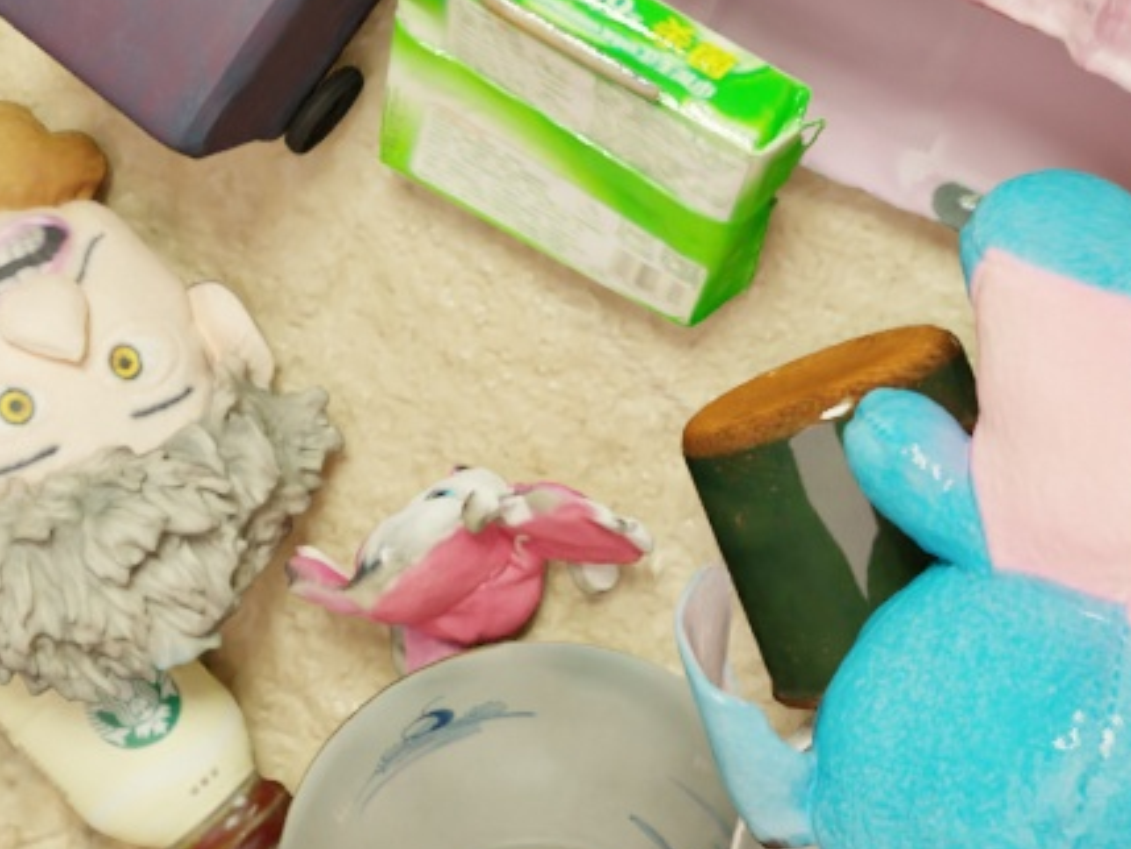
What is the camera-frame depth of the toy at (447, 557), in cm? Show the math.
Edges: (289, 569), (649, 541)
Actual span across the view ~ 10.5 cm
Apparent span = sqrt((649 - 289)**2 + (569 - 541)**2) = 361 px
Focal length ~ 2420 px
Depth = focal length * actual span / apparent span = 2420 * 10.5 / 361 = 70.4 cm
